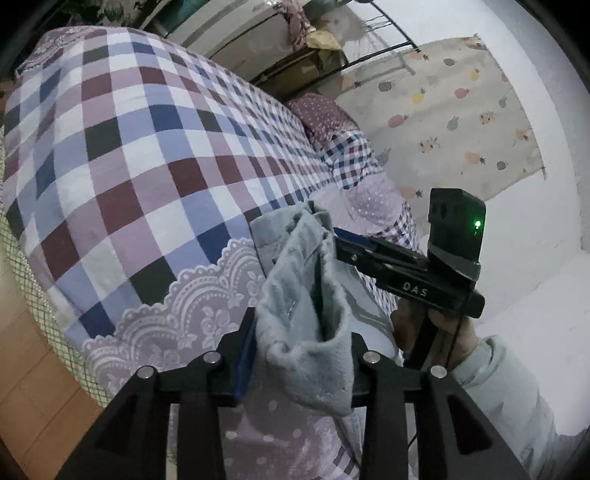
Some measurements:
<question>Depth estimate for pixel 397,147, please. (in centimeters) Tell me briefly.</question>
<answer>Pixel 397,147 lies at roughly 120.7 cm from the camera.</answer>
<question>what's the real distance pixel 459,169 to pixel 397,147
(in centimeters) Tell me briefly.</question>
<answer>The distance from pixel 459,169 to pixel 397,147 is 47.1 cm.</answer>
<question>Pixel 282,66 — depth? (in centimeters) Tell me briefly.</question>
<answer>Pixel 282,66 has a depth from the camera of 89.0 cm.</answer>
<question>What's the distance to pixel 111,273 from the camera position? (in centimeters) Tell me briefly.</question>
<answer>Seen from the camera, pixel 111,273 lies at a depth of 8.8 cm.</answer>
